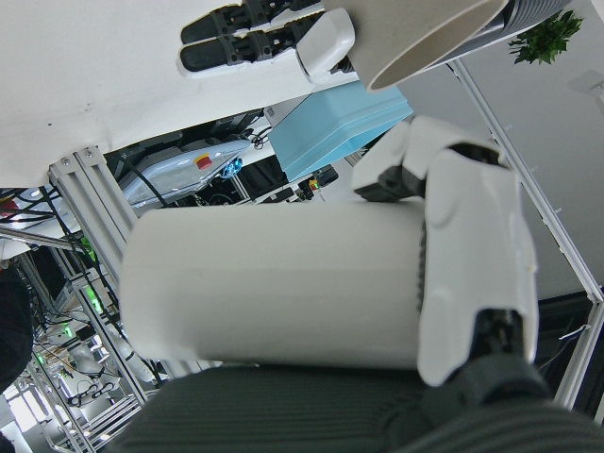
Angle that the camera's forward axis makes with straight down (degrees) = 88
